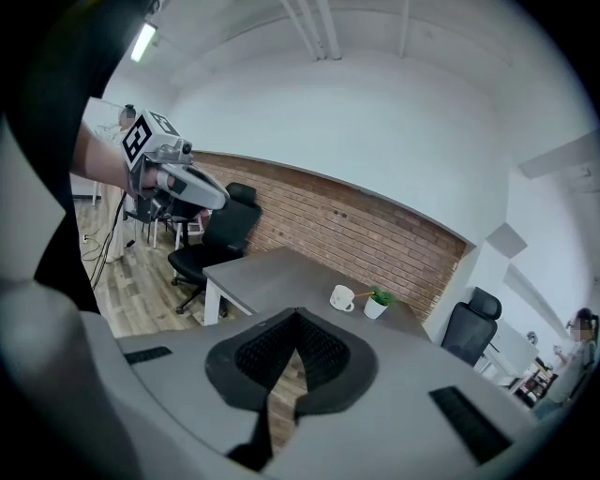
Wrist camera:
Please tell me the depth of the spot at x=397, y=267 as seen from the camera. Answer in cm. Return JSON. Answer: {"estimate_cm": 97.0}
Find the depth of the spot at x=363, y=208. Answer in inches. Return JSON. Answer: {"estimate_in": 40.4}
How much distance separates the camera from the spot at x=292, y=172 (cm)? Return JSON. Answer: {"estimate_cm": 118.4}
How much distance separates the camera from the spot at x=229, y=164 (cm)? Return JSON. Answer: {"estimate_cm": 143.1}
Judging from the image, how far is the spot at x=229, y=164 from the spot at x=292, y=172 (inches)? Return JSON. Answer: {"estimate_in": 33.4}
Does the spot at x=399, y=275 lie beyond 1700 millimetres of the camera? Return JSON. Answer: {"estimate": false}
